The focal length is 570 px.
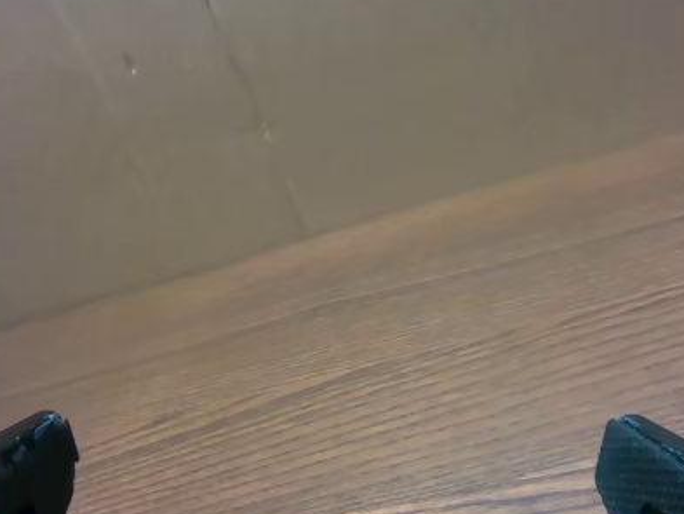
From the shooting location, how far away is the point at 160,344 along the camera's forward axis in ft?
1.789

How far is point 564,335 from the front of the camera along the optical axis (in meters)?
0.375

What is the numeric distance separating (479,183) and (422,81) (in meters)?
0.129

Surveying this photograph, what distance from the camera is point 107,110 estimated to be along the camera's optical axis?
0.584 m

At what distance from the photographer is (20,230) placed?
65.7 centimetres

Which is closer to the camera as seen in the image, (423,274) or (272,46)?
(423,274)

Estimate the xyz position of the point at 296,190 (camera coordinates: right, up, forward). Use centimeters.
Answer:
(-5.0, 7.3, 62.3)

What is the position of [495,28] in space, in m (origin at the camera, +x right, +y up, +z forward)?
(0.147, 0.220, 0.536)

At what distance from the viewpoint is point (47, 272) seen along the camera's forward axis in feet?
2.241

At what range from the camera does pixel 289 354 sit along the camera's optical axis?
45.9cm

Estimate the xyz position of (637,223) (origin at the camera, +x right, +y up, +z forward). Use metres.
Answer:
(0.239, 0.027, 0.456)

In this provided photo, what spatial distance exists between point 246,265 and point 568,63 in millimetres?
397

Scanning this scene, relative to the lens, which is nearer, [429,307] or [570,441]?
[570,441]

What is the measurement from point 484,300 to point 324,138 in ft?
0.843

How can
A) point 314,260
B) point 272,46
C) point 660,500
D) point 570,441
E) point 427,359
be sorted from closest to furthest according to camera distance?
point 660,500 < point 570,441 < point 427,359 < point 272,46 < point 314,260

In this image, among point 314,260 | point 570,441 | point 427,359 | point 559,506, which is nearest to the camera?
point 559,506

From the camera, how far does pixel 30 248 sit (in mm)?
667

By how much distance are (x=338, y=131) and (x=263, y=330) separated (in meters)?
0.224

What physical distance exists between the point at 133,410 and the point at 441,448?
0.872 feet

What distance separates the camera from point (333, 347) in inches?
17.69

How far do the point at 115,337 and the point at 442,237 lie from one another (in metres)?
0.354

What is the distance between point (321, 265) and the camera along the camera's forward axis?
1.898ft

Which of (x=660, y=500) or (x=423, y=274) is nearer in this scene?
(x=660, y=500)
